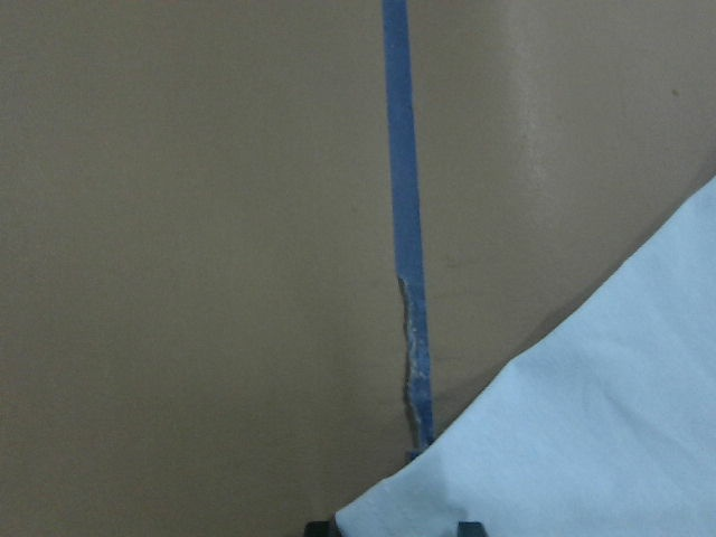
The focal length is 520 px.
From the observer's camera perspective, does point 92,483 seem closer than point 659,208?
Yes

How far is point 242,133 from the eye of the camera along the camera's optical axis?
0.188m

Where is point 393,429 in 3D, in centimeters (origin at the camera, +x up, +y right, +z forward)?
(-5.1, 1.1, 16.9)

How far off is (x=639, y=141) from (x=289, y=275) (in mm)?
154

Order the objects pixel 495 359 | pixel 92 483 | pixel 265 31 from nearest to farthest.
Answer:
1. pixel 92 483
2. pixel 495 359
3. pixel 265 31

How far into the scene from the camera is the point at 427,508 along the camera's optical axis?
0.159 m

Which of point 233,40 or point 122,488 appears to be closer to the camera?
point 122,488

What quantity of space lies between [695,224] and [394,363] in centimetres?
13.5

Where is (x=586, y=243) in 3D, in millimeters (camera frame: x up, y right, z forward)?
(11, 87, 197)

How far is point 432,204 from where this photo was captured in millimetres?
192

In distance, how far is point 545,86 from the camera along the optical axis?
21.3 cm

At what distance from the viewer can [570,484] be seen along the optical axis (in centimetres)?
17.0

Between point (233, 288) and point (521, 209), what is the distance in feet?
0.361

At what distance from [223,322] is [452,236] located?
86 mm

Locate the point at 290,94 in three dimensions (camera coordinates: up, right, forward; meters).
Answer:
(0.066, -0.026, 0.195)

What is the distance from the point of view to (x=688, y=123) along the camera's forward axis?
0.220 metres

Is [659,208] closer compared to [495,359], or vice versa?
[495,359]

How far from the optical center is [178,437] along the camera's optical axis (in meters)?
0.159

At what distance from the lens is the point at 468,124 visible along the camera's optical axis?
203 mm

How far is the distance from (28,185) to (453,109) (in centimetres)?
15.4

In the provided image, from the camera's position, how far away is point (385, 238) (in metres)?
0.186

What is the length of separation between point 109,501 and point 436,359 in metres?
0.110

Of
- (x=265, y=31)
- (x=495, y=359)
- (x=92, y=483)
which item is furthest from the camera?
(x=265, y=31)
